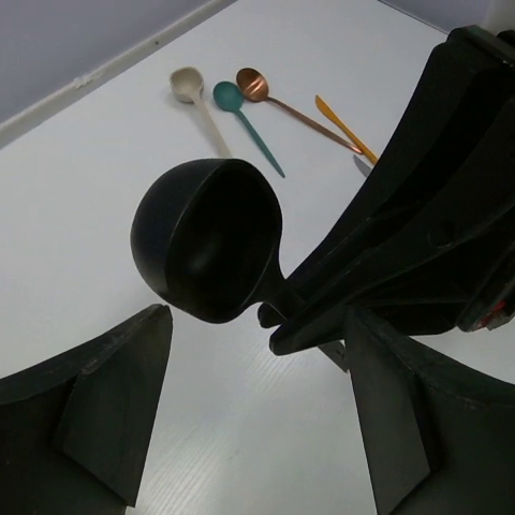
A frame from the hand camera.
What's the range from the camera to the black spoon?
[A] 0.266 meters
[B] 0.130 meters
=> B
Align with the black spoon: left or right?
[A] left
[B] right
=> A
